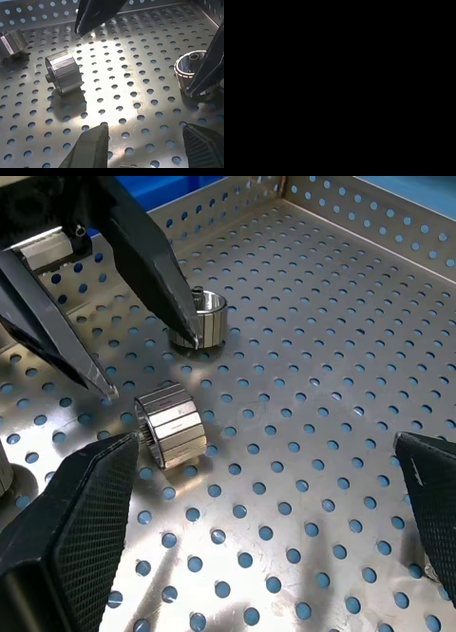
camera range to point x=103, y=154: 8.4 centimeters
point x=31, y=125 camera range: 21.4 centimeters
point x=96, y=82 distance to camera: 24.5 centimeters
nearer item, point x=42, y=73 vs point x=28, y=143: Point x=28, y=143
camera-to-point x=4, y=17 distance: 35.2 centimeters
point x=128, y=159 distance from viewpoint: 17.1 centimeters
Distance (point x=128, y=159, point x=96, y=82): 9.5 centimeters
